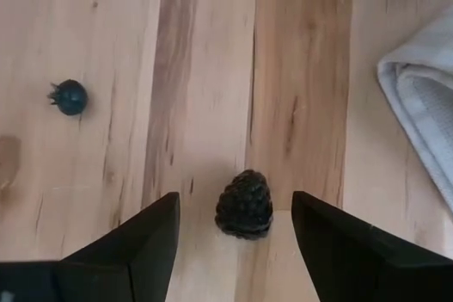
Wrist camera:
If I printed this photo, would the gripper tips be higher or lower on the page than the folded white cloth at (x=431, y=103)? The gripper tips are lower in the photo.
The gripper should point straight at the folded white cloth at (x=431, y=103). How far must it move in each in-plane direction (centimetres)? Needs 7.8 centimeters to the right and 3.6 centimeters up to point at the folded white cloth.
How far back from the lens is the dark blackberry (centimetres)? 10.5 centimeters, roughly.
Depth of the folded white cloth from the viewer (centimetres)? 11.2 centimeters.
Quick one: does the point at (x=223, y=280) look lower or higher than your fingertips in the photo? In the photo, the point at (x=223, y=280) appears lower than the fingertips.
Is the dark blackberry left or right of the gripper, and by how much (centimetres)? Estimate: 0.1 centimeters to the right.
